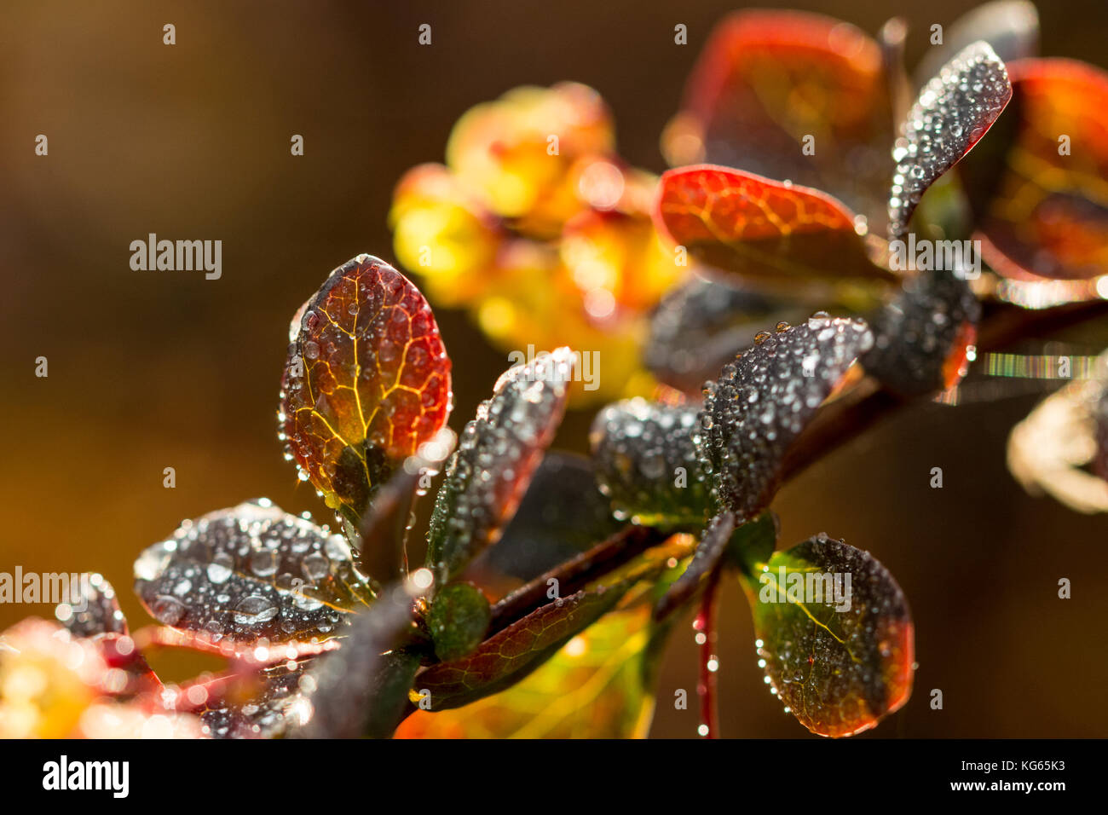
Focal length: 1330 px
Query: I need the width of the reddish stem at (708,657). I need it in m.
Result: 0.001 meters.
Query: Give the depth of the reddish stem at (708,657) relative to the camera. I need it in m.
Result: 0.090 meters.
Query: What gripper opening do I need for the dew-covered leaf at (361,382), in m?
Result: 0.010 meters.
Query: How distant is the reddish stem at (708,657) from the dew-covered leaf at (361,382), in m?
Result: 0.030 meters.
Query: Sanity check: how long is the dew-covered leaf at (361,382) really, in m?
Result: 0.016 meters.
